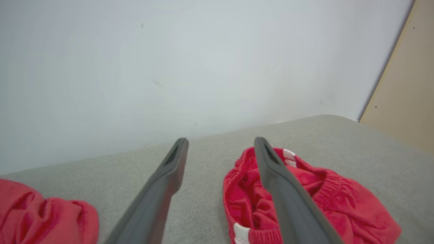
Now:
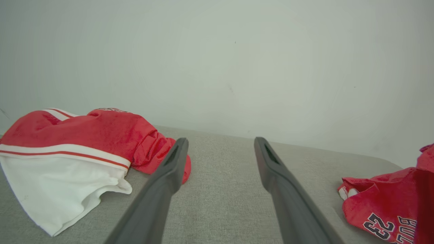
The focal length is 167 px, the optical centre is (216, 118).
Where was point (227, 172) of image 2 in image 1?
hidden
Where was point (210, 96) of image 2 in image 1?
[139, 99]
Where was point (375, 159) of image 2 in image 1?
[323, 120]
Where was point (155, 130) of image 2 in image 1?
[28, 195]
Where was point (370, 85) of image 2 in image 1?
[304, 46]
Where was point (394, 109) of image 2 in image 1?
[329, 64]
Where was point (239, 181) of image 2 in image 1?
[172, 223]
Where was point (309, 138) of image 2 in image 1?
[261, 113]
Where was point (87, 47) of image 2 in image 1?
out of view
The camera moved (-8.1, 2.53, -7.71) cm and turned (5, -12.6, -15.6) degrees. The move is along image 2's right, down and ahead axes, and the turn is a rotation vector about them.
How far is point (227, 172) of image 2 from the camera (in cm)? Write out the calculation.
Match in image 1: hidden, so can't triangulate
Depth ≈ 28.6 cm
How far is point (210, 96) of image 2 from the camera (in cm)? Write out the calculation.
Match in image 1: (139, 99)
Lens distortion: small
With the camera's turn undone = (139, 99) rotated by (-5, 12.6, 15.6) degrees = (185, 101)
Parallax in x = 185 - 210 = -25 px
Pixels from centre = 185 - 216 = -31 px
Depth = (focal length · move right - pixels from centre · move ahead) / parallax = (167 · (-8.1) - (-31) · (-7.71)) / (-25) = (-1352.7 - 239.01) / (-25) = -1591.71 / (-25) = 63.7 cm
